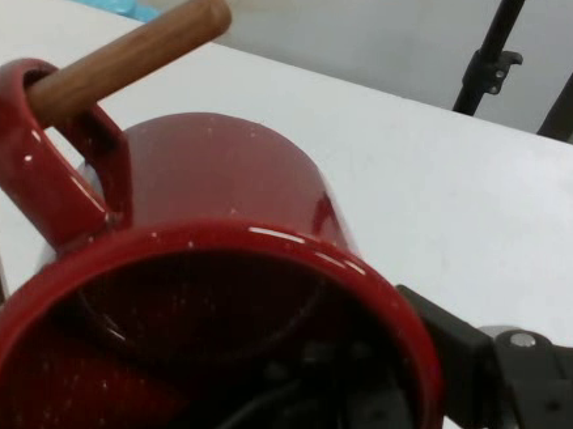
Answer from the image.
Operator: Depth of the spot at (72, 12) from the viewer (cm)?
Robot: 61.0 centimetres
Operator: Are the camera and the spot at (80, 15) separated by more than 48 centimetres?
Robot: Yes
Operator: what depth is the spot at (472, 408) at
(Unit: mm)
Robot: 155 millimetres
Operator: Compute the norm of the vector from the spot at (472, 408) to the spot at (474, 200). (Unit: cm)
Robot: 39.9 centimetres
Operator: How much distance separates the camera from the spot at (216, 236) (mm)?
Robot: 136 millimetres
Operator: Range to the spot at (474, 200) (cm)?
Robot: 54.0 centimetres
